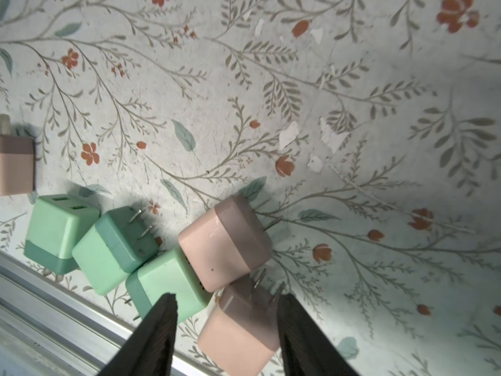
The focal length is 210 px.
To center on the green plug at (170, 286), the arm must translate left.
Ignoring sideways offset, the green plug at (170, 286) is ahead of the fingertips along the gripper's axis by 3 cm.
